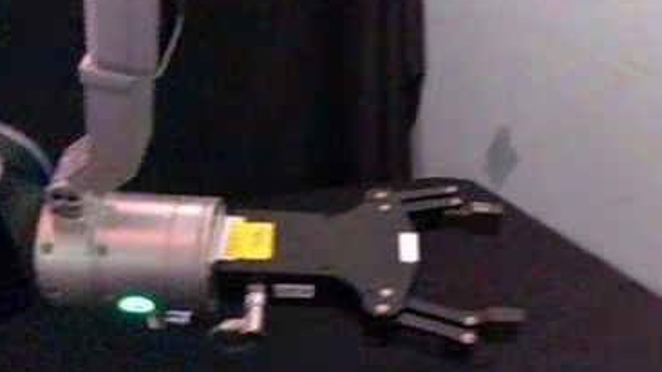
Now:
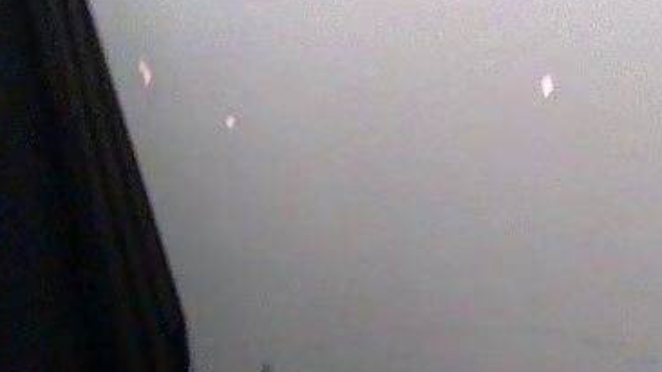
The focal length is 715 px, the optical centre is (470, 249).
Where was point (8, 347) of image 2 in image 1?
[260, 49]
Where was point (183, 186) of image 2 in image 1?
out of view
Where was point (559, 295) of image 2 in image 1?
out of view
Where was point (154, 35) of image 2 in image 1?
out of view
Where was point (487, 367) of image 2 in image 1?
out of view
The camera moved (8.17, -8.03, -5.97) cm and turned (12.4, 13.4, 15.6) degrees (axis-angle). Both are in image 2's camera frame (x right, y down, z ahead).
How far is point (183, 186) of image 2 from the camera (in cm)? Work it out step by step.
Match in image 1: out of view, so can't triangulate
Depth ~ 87.7 cm
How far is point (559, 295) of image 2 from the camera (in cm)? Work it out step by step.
Match in image 1: out of view, so can't triangulate
Depth ~ 51.6 cm
